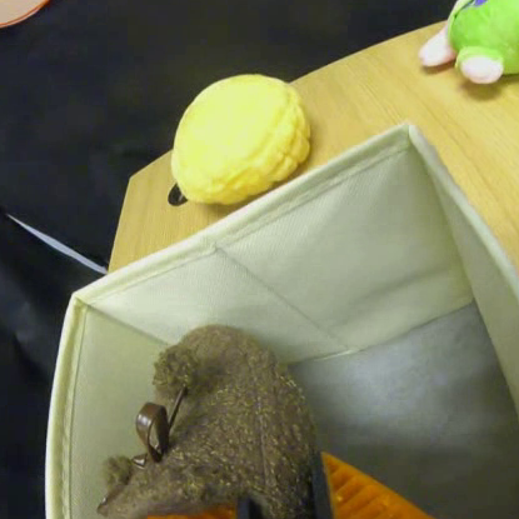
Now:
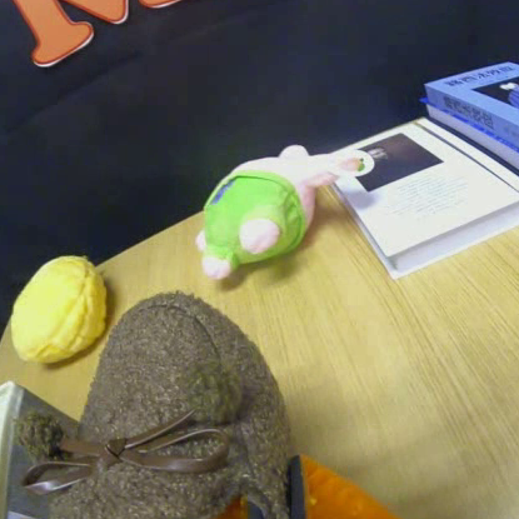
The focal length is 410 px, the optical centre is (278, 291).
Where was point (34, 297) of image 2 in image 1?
[218, 112]
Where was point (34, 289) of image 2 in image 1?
[212, 106]
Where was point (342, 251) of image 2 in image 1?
out of view
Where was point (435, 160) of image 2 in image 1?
out of view
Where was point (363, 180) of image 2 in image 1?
out of view
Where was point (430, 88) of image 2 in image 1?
out of view
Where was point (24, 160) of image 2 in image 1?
out of view
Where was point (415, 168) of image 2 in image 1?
out of view
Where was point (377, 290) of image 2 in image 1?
out of view
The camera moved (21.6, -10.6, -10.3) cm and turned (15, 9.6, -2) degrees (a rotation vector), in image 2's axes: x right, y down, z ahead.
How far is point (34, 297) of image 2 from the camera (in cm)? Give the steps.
In image 1: (218, 112)
Lens distortion: too large to triangulate
Estimated depth ≈ 48.9 cm
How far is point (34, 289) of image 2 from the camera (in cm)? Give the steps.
In image 1: (212, 106)
Lens distortion: too large to triangulate
Estimated depth ≈ 49.7 cm
